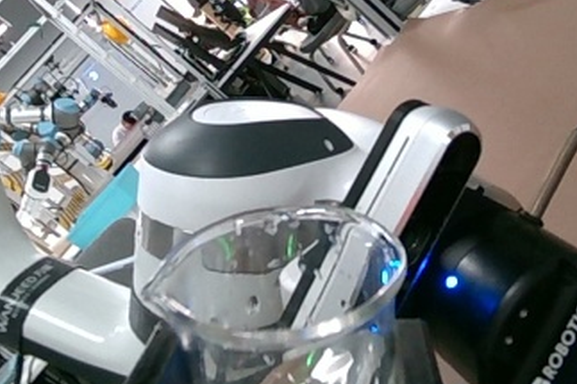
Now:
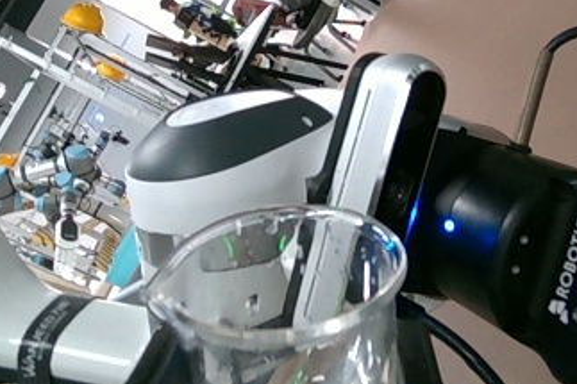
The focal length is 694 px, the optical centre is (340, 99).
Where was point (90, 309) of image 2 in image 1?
[71, 278]
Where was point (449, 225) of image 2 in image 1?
[451, 282]
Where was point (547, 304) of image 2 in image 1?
[531, 381]
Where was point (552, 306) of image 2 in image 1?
[536, 383]
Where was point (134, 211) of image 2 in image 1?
[143, 194]
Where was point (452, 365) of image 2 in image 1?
out of view
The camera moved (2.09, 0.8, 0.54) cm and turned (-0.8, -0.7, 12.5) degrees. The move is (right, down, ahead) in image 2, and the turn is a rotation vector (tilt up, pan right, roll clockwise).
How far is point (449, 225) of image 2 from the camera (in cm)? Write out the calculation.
Match in image 1: (451, 282)
Lens distortion: small
Corrected for the turn = (451, 282) rotated by (0.8, 0.7, -12.5) degrees = (495, 243)
Disparity in x = 495 - 449 = 46 px
Pixels from centre = 495 - 340 = 155 px
Depth = (focal length * move right - pixels from centre * move ahead) / disparity = (694 * 2.09 - 155 * 0.54) / 46 = (1450.46 - 83.7) / 46 = 1366.76 / 46 = 29.7 cm
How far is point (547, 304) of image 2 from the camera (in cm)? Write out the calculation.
Match in image 1: (531, 381)
Lens distortion: small
Corrected for the turn = (531, 381) rotated by (0.8, 0.7, -12.5) degrees = (595, 322)
Disparity in x = 595 - 547 = 48 px
Pixels from centre = 595 - 340 = 255 px
Depth = (focal length * move right - pixels from centre * move ahead) / disparity = (694 * 2.09 - 255 * 0.54) / 48 = (1450.46 - 137.7) / 48 = 1312.76 / 48 = 27.3 cm
